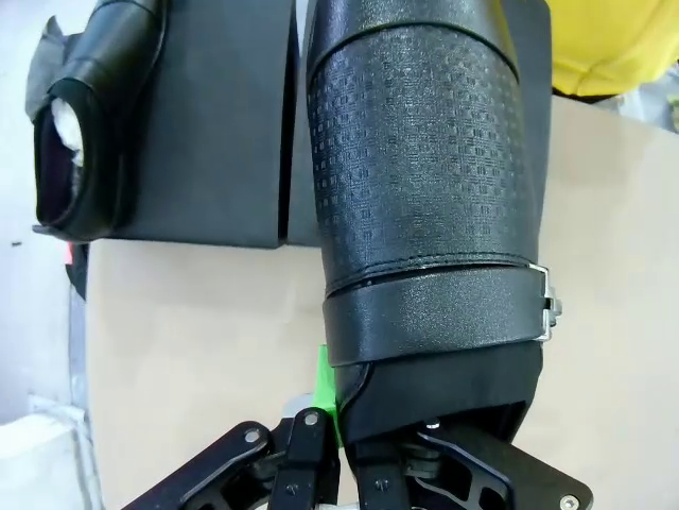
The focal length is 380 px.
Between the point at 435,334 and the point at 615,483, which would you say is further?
the point at 615,483

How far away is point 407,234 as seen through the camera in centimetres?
9.1

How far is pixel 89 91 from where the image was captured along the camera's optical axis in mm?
219

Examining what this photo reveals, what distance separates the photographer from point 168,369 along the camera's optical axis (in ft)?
1.245

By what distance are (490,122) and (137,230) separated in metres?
0.328

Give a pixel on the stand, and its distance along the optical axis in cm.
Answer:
[212,138], 30.3 cm

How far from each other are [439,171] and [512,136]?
27mm

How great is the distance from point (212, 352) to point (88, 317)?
0.557 feet

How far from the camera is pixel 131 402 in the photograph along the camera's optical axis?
38.0 centimetres

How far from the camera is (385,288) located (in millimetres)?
91

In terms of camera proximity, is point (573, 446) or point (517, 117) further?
point (573, 446)

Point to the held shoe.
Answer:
(424,158)

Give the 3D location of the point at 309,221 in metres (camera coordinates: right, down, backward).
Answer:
(-0.026, -0.032, -0.313)

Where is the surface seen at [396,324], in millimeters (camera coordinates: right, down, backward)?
(13, 15, -90)

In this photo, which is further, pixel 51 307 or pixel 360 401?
pixel 51 307

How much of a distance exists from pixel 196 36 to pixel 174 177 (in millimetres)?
129

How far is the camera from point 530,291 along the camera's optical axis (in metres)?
0.092

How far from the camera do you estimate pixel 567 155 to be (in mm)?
367

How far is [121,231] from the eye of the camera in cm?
32.4
